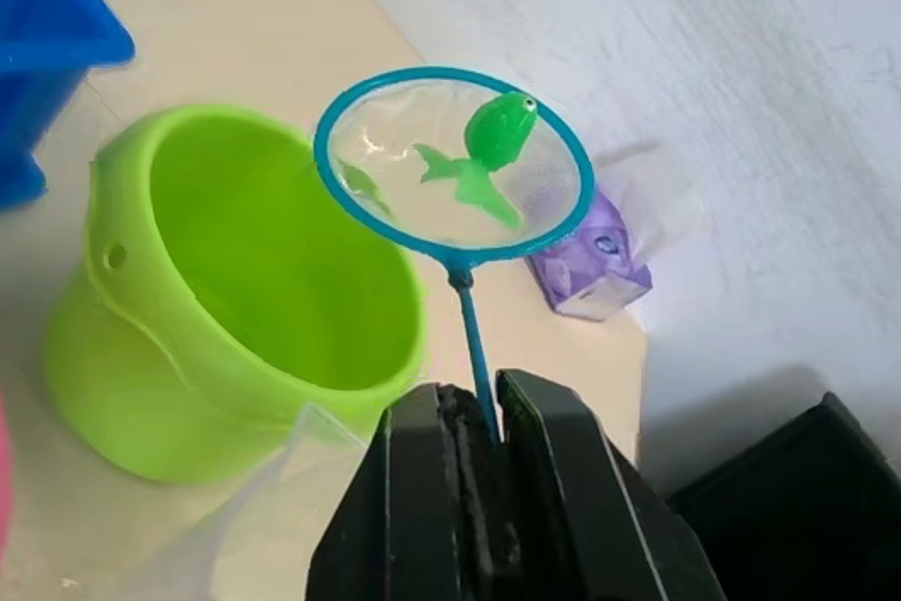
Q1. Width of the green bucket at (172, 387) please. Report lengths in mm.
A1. It measures about 106 mm.

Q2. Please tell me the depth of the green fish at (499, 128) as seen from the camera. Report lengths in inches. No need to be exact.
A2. About 7 in from the camera.

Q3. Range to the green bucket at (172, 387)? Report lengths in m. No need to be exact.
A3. 0.20 m from the camera.

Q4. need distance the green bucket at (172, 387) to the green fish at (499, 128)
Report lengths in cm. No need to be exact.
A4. Just about 12 cm.

